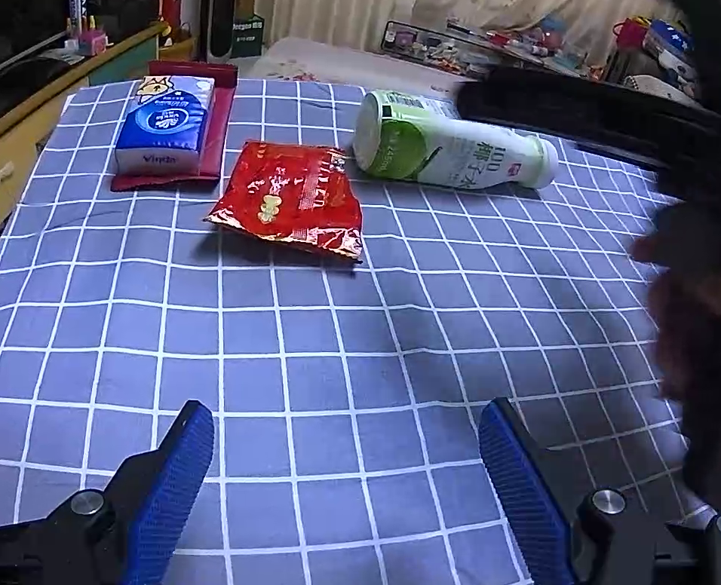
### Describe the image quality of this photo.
The tabletop items are fairly clear, but the dark object at the upper right is blurry and the image looks a little grainy.

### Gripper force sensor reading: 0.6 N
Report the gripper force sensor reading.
0.6 N

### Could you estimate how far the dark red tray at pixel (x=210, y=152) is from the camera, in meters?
I'd estimate 0.28 m.

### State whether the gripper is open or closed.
The gripper is open, with a wide gap between its two fingers.

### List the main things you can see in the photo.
A tissue pack on a dark red item, a shiny red packet, a white and green bottle lying on its side, a checked cloth and some background clutter are in view.

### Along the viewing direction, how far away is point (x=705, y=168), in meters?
Looks like 0.11 m.

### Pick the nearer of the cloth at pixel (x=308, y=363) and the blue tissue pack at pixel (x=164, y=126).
That would be the cloth.

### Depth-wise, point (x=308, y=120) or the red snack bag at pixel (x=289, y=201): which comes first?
The red snack bag at pixel (x=289, y=201) is closer.

